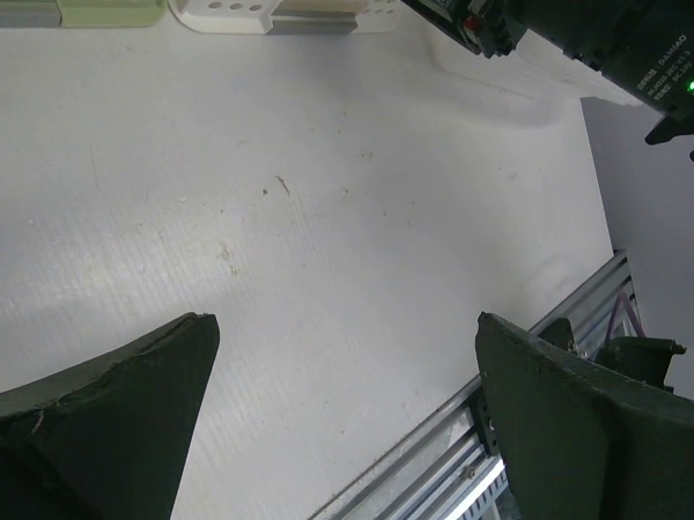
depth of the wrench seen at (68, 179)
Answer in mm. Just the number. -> can't see any wrench
Any table in view? -> yes
